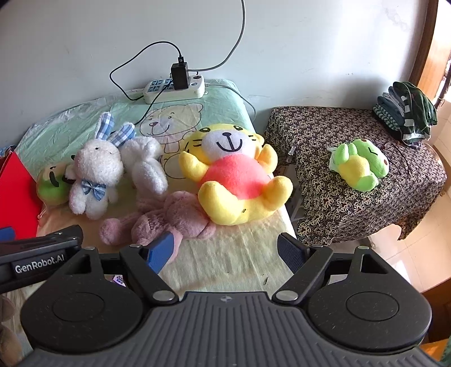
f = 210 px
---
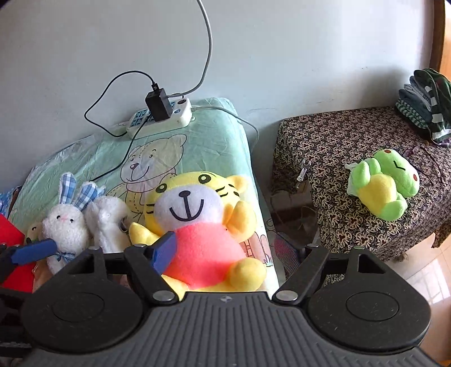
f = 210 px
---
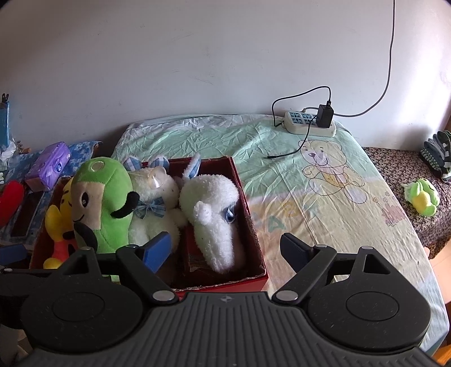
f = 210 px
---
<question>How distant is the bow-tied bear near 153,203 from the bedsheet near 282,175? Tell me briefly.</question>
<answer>My estimate is 32.4 cm.</answer>
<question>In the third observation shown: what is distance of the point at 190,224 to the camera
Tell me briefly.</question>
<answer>I'd say 26.0 cm.</answer>
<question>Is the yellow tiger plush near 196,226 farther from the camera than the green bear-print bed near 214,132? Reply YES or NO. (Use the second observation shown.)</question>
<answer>NO</answer>
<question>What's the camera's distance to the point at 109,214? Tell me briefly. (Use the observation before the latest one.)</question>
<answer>Roughly 24.6 cm from the viewpoint.</answer>
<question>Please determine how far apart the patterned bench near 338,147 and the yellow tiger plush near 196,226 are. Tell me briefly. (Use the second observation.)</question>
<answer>They're about 48.5 cm apart.</answer>
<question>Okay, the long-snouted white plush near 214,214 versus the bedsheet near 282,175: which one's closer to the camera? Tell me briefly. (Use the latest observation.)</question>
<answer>The long-snouted white plush is closer to the camera.</answer>
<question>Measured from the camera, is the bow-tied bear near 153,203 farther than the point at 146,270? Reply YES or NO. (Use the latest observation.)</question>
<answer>YES</answer>
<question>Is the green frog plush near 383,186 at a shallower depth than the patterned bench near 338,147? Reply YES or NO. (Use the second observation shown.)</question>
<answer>YES</answer>
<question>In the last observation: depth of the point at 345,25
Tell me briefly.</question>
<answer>Roughly 45.6 cm from the viewpoint.</answer>
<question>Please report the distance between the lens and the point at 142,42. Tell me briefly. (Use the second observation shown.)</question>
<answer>Looks like 41.0 cm.</answer>
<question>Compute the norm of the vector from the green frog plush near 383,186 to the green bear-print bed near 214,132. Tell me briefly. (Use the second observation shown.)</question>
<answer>They're about 37.3 cm apart.</answer>
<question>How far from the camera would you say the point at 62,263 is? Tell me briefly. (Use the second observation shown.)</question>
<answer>I'd estimate 22.7 cm.</answer>
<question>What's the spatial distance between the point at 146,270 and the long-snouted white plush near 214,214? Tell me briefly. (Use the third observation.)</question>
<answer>I get 15.9 cm.</answer>
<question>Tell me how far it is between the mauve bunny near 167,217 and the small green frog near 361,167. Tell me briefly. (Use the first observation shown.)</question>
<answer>My estimate is 47.7 cm.</answer>
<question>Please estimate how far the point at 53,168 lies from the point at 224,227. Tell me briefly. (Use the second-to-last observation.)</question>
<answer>Approximately 63.1 cm.</answer>
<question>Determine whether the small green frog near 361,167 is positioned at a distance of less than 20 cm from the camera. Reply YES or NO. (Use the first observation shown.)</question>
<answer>NO</answer>
